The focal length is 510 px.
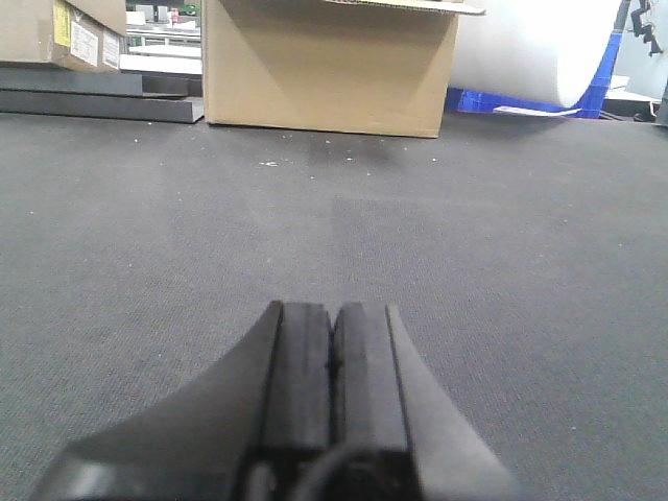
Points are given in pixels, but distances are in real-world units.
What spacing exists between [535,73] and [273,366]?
44.08 inches

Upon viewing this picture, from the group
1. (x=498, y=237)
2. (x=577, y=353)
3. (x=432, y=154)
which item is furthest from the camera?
(x=432, y=154)

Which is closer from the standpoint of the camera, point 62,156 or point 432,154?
point 62,156

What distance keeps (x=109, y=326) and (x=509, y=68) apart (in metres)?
0.989

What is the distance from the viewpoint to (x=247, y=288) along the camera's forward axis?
41.1cm

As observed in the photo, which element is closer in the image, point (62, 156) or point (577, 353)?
point (577, 353)

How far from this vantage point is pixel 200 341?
341 millimetres

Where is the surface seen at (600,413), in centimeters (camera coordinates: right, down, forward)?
(16.4, 10.9, 30.5)

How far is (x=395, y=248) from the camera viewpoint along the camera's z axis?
0.502 meters

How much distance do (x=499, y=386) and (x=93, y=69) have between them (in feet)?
3.075

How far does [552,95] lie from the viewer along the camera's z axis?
3.622ft

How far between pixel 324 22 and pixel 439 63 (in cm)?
22.0

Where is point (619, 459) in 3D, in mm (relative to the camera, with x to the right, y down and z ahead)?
(157, 122, 274)

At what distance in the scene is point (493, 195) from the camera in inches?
26.51

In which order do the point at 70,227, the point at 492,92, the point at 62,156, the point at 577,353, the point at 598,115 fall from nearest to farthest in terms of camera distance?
the point at 577,353 → the point at 70,227 → the point at 62,156 → the point at 492,92 → the point at 598,115

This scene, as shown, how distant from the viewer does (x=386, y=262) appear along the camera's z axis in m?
0.473

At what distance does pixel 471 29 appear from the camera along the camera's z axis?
42.29 inches

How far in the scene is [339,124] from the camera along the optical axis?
37.13 inches

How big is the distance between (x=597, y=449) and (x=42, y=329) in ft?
1.115

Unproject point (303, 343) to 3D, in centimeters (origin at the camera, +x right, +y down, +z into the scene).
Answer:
(-0.3, 2.2, 9.9)

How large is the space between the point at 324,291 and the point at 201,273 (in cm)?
10.2

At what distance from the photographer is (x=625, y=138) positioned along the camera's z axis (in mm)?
1087

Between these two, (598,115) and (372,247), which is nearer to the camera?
(372,247)
